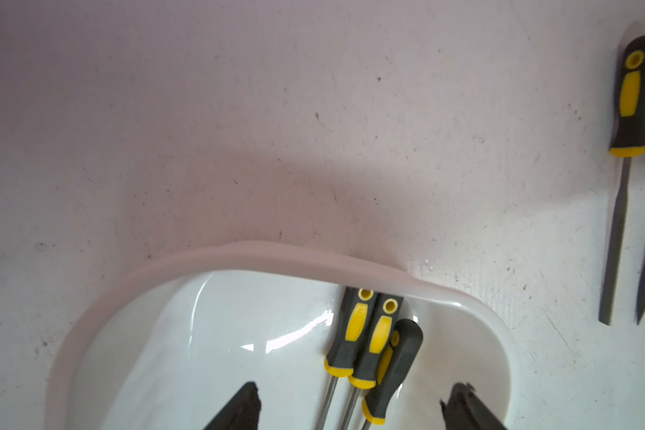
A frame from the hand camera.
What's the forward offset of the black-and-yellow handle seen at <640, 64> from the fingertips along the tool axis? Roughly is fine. 0.12m.
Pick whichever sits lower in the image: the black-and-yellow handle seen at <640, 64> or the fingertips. The fingertips.
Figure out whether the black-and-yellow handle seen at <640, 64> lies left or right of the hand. Right.
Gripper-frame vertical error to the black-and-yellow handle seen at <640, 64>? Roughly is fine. Up by 0.10m.
